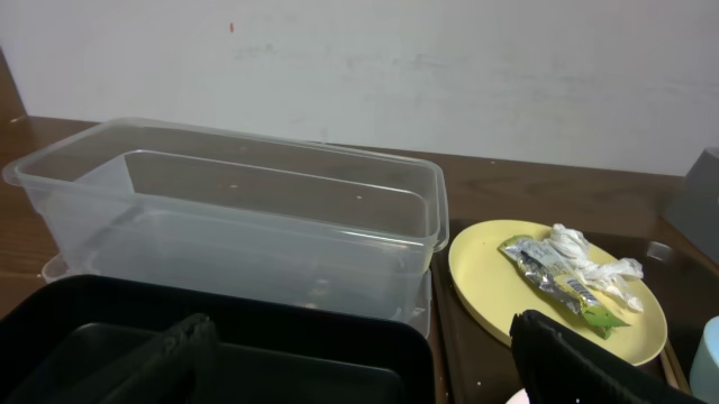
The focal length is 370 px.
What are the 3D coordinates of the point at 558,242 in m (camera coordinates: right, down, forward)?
(0.201, 0.041, 0.371)

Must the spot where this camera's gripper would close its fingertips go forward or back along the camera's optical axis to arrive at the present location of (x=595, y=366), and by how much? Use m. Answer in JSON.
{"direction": "back", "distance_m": 0.031}

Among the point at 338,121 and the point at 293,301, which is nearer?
the point at 293,301

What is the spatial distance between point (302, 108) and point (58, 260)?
1.213 ft

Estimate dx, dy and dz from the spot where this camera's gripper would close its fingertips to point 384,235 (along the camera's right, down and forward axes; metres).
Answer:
(0.015, -0.013, 0.137)

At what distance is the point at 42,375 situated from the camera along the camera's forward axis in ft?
0.78

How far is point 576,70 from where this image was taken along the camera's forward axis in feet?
1.77

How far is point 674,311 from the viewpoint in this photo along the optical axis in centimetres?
34.3

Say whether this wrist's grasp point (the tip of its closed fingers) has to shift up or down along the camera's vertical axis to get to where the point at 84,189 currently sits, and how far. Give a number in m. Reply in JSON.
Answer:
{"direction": "up", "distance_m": 0.043}

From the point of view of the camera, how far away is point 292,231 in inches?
9.36

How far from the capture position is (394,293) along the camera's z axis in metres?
0.26

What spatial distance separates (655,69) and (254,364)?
0.66 m

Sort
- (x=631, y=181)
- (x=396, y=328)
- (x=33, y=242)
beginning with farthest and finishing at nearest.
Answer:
1. (x=631, y=181)
2. (x=33, y=242)
3. (x=396, y=328)

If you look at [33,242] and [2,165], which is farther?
[2,165]

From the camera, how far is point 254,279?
0.903ft

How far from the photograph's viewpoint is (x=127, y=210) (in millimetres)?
254

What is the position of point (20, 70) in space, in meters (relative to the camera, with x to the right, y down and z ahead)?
(-0.520, -0.202, 0.551)

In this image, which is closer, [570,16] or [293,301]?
[293,301]

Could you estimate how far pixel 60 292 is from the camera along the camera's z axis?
0.26 metres

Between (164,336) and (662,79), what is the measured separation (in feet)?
2.35

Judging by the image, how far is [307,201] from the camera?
0.38 meters

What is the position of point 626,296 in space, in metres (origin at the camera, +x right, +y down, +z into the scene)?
(0.242, 0.086, 0.332)

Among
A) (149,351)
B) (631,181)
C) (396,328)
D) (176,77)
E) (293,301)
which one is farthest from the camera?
(631,181)

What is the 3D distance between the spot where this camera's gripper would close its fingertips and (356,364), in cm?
19.0

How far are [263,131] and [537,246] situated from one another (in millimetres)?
439

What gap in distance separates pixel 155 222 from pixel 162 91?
39.4 cm

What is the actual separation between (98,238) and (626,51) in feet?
2.24
